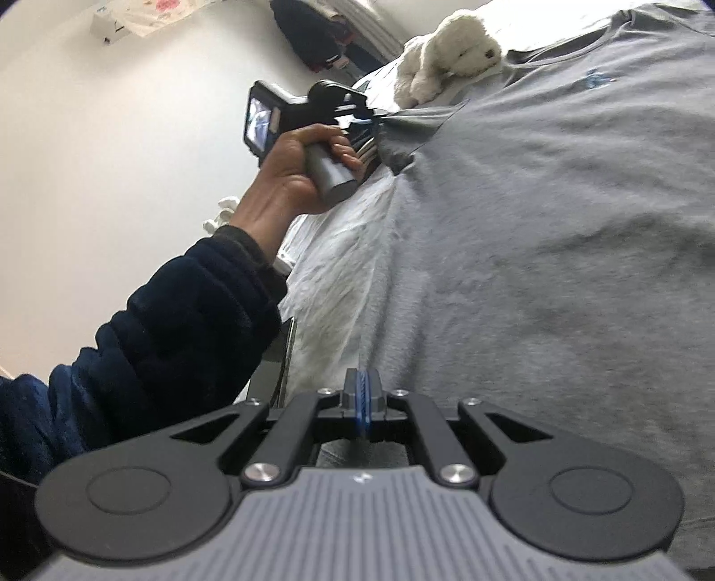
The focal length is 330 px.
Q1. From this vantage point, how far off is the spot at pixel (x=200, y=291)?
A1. 24 cm from the camera.

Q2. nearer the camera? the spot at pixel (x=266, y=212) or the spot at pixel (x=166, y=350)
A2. It's the spot at pixel (x=166, y=350).

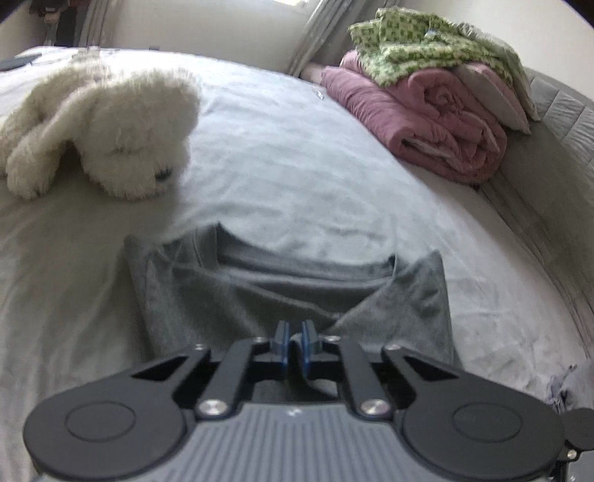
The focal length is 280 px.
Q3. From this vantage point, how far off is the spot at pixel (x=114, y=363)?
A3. 13 cm from the camera.

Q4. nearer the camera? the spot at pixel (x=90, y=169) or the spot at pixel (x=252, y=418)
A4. It's the spot at pixel (x=252, y=418).

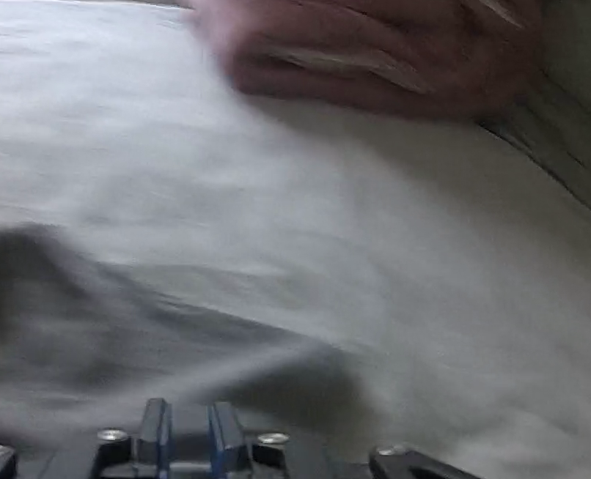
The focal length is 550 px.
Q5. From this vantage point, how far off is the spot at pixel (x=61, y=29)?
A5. 87 cm from the camera.

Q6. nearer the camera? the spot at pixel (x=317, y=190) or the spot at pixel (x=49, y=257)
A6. It's the spot at pixel (x=49, y=257).

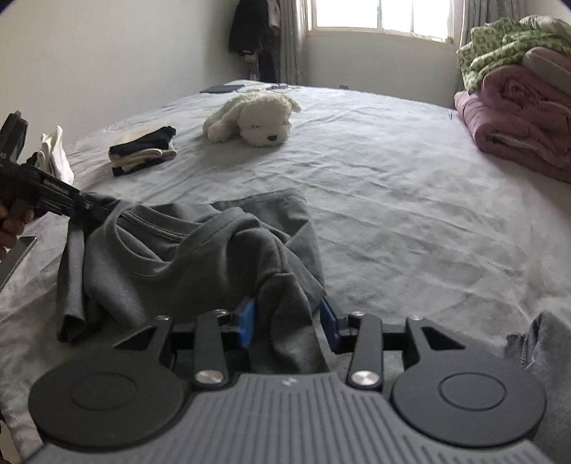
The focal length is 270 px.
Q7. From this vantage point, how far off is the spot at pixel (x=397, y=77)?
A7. 189 cm from the camera.

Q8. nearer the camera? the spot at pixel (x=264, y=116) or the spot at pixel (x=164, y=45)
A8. It's the spot at pixel (x=264, y=116).

